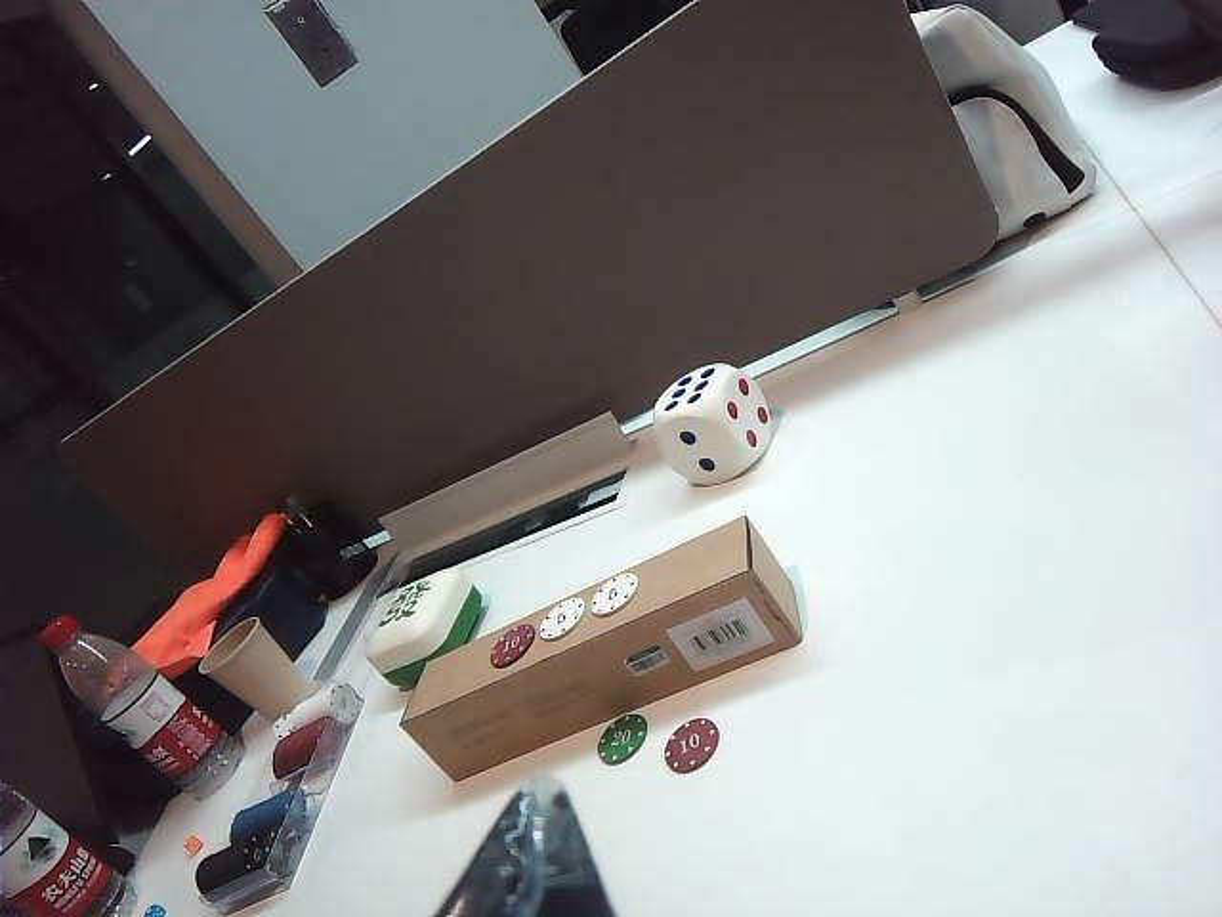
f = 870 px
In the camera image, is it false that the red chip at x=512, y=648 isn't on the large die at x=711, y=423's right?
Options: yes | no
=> no
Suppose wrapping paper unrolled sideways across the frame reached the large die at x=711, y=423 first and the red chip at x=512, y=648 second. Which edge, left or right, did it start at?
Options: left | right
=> right
